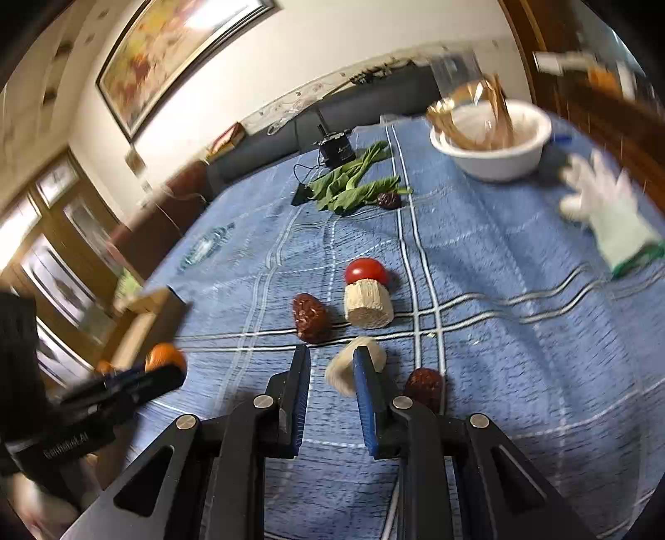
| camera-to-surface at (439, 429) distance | 0.06 metres. |
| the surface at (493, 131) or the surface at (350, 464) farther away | The surface at (493, 131). |
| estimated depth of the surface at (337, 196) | 0.31 metres. |
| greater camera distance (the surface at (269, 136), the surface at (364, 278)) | The surface at (269, 136). |
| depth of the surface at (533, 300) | 0.13 metres. |
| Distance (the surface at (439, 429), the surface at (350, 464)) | 0.08 metres. |
